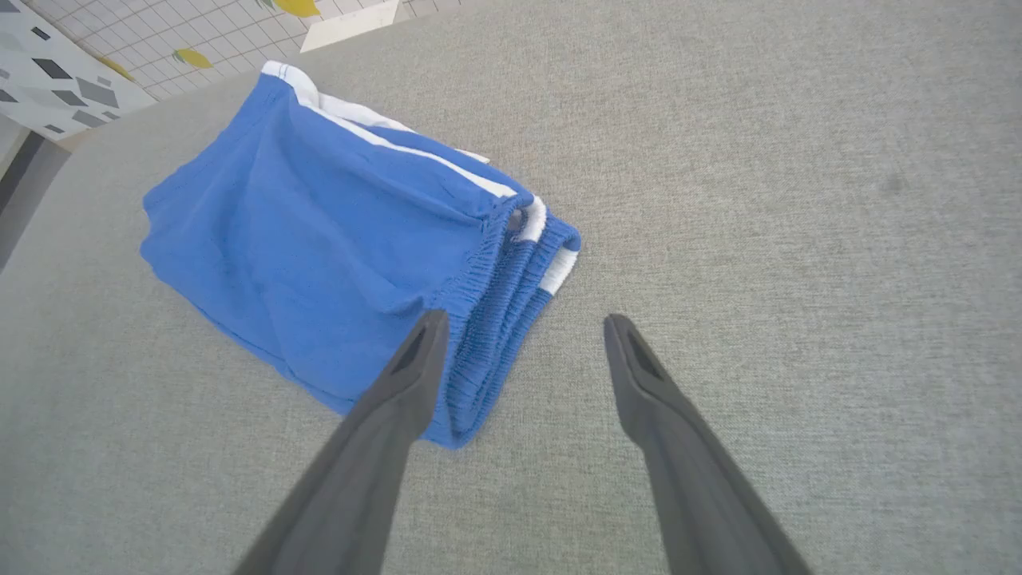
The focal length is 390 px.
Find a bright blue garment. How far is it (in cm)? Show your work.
Pixel: (335, 226)
Endpoints: (277, 369), (420, 135)
Size in pixels = √((420 − 277)² + (369 − 135)²) = 274 px
True size ≈ 14.4 cm
Distance = focal length × true size ÷ size in pixels = 390 × 14.4 ÷ 274 = 20.5 cm
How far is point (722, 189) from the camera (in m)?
0.181
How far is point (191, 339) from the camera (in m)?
0.241
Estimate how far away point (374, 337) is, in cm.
17.5
